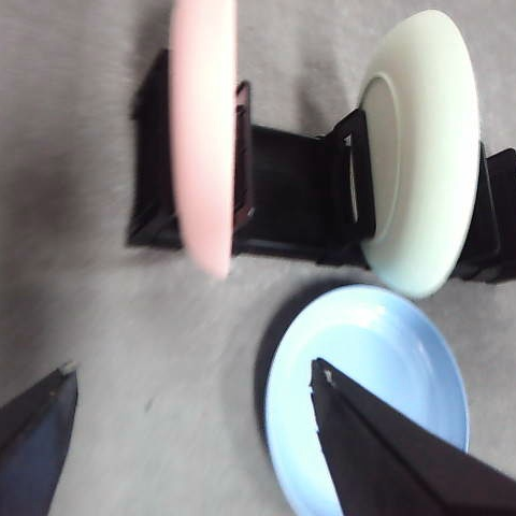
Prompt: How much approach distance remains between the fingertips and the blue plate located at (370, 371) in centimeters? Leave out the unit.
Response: 25.6

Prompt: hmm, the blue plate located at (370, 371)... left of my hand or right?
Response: right

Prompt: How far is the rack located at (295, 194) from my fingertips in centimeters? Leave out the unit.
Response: 33.3

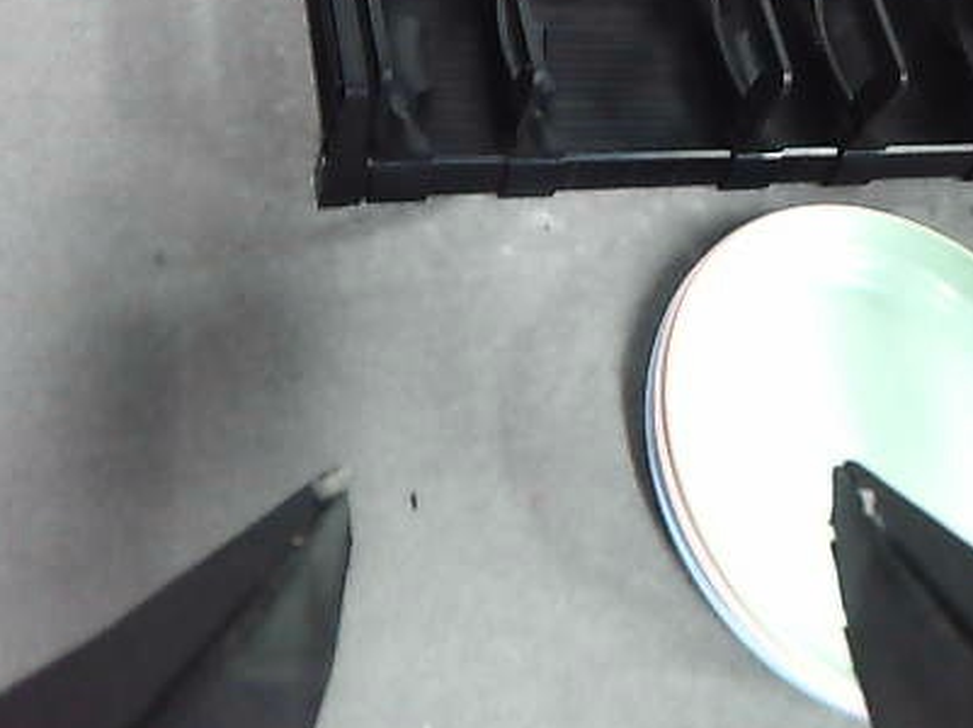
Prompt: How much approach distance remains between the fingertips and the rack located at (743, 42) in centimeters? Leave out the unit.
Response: 36.4

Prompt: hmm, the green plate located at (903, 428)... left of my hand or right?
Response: right

